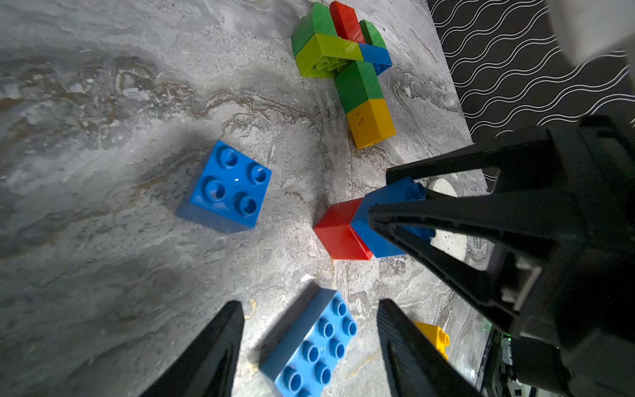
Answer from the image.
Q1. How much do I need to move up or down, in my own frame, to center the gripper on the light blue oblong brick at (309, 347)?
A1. Shift 5.1 cm down to line up.

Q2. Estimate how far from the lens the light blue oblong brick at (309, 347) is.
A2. I'd estimate 13.2 cm.

